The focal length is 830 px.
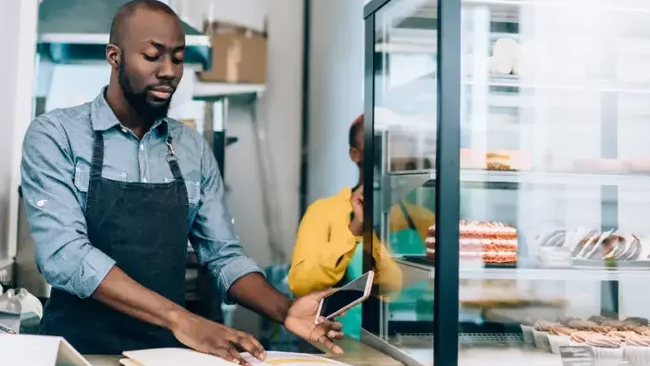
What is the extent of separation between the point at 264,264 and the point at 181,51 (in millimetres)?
3780

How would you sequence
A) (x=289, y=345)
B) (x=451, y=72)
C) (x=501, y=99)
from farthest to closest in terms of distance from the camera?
(x=289, y=345) → (x=501, y=99) → (x=451, y=72)

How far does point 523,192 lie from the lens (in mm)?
2409

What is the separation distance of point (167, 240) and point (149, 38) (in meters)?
0.54

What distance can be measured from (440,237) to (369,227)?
24.5 inches

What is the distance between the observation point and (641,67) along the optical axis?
2458mm

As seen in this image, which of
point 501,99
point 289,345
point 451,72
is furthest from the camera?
point 289,345

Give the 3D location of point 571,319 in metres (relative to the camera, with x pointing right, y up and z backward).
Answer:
(0.70, -0.38, -2.38)

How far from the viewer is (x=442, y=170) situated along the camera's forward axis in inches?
72.1

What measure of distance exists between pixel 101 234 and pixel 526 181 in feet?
3.58

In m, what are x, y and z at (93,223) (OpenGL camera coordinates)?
(-0.59, -0.10, -2.11)

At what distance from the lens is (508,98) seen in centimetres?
227

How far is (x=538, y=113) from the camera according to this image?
246 cm

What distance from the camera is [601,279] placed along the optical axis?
2.19 metres

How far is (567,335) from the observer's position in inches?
83.7

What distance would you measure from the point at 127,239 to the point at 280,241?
3.68 metres

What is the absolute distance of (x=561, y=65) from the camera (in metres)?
2.38

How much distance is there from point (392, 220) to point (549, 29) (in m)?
0.69

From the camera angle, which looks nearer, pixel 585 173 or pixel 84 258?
pixel 84 258

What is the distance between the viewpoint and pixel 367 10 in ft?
8.27

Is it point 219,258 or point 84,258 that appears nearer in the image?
point 84,258

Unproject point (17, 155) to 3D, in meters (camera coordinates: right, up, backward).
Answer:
(-1.22, 0.11, -3.21)
